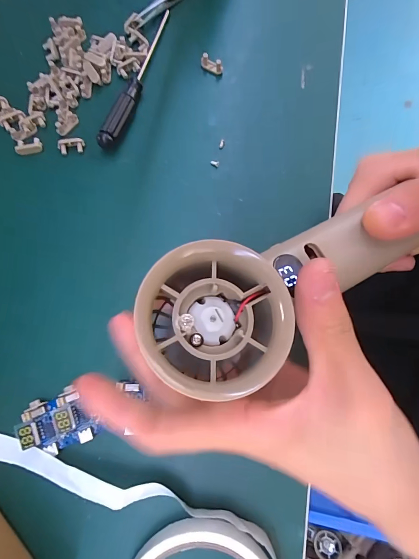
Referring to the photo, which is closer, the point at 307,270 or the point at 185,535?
the point at 307,270

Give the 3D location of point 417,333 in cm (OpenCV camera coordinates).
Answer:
(19.6, 5.0, 28.6)

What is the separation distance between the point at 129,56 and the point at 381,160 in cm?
20.8

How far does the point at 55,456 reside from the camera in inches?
7.12

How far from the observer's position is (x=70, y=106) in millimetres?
237

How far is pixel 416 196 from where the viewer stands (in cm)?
13.6

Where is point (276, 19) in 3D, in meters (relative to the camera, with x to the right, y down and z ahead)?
(0.056, -0.219, 0.257)

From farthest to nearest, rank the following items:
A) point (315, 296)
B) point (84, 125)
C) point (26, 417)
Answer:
point (84, 125) → point (26, 417) → point (315, 296)

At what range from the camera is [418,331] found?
286 mm

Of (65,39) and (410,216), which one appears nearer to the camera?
(410,216)

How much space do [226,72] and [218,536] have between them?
0.316 metres

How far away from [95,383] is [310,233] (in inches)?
5.01

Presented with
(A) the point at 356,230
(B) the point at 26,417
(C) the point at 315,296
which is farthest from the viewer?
(B) the point at 26,417

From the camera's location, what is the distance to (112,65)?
0.245 metres

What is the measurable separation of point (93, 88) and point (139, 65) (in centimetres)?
4.1

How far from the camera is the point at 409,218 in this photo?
13.4 cm

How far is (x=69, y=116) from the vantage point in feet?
0.761

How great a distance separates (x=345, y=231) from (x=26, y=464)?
0.226 metres

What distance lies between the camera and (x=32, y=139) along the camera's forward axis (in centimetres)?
22.8

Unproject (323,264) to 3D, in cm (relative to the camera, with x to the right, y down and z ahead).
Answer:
(4.4, -0.6, 11.8)

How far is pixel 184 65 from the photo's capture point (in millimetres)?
249

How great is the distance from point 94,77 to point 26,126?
0.064m

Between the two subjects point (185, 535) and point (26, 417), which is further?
point (26, 417)
